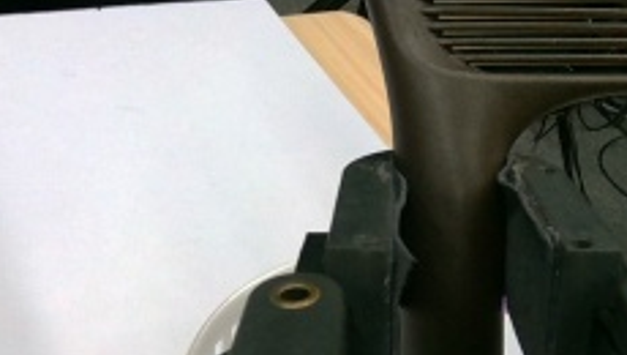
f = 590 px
### the depth at the brown comb at [464, 47]? (in cm)
9.4 cm

